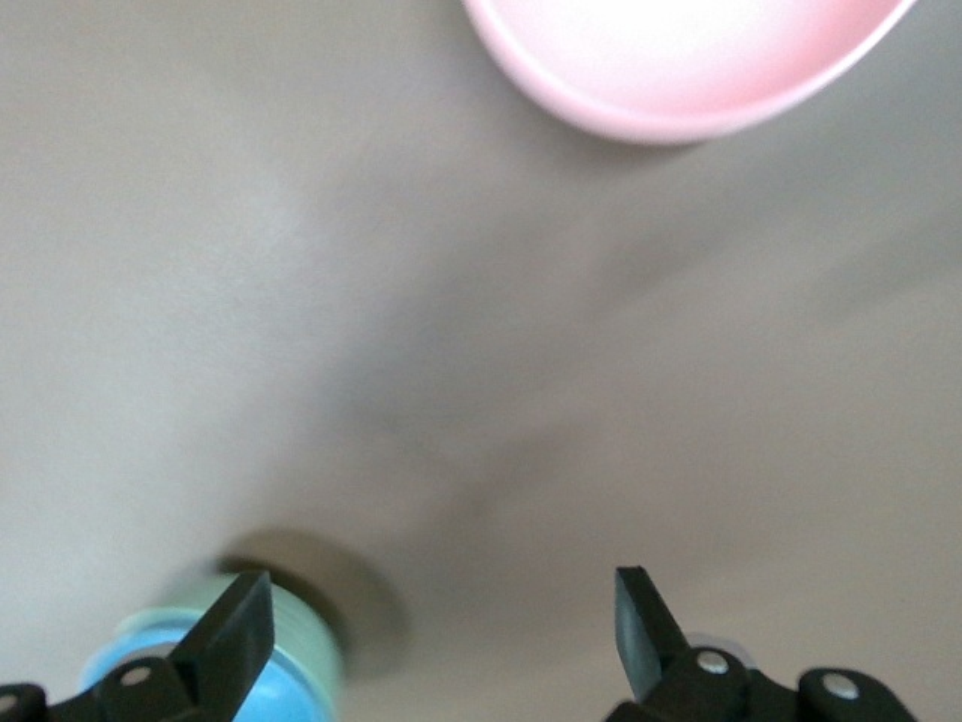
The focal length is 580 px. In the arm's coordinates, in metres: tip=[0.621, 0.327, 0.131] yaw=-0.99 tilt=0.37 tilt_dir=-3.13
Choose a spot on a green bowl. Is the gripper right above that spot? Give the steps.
Green bowl: at (293, 650)
Going straight down, the gripper lands at: (514, 376)
Error right in the picture ≈ -0.115 m
Error up in the picture ≈ -0.154 m
Picture right, in the arm's axes = (cos(yaw), sin(yaw)) = (cos(-0.99), sin(-0.99)) = (0.549, -0.836)
Picture up, in the arm's axes = (-sin(yaw), cos(yaw)) = (0.836, 0.549)
Move = error right · picture right + error up · picture up = -0.115 · (0.549, -0.836) + (-0.154) · (0.836, 0.549) = (-0.192, 0.012) m
Target = tip + move = (0.621, 0.327) + (-0.192, 0.012) = (0.429, 0.339) m
Length of the move = √((-0.192)² + 0.012²) = 0.192 m
Lined up (within 0.02 m)? 0.192 ≥ 0.02, so no
